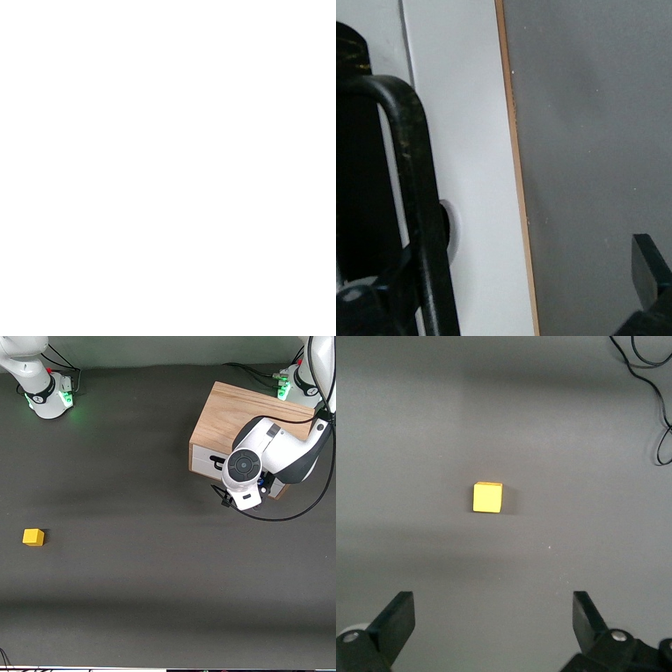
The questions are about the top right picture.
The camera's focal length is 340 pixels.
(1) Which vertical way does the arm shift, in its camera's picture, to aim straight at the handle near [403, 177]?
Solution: up
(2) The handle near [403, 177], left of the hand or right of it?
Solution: left
